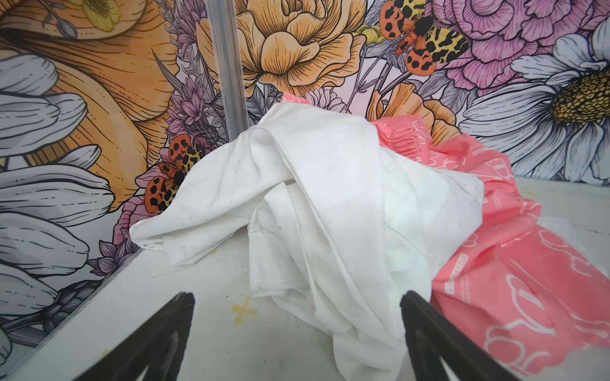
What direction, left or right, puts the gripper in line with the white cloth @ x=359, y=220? right
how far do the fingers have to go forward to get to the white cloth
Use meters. about 0.04 m
